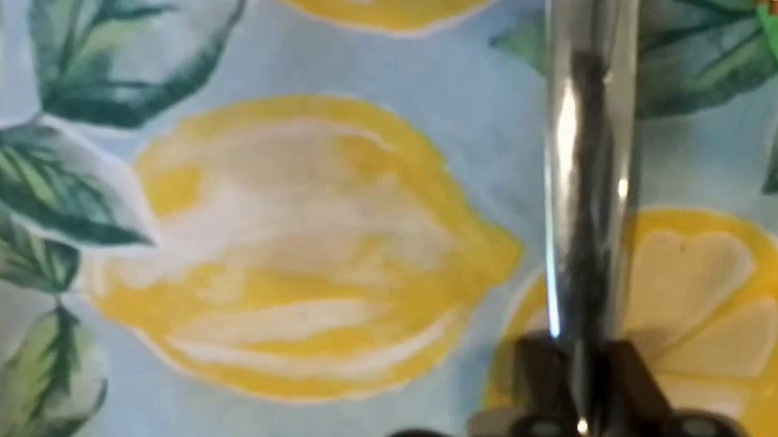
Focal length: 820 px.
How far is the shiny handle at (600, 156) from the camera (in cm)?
14.8
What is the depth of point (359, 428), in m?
0.18
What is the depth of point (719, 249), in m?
0.17
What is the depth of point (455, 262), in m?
0.17
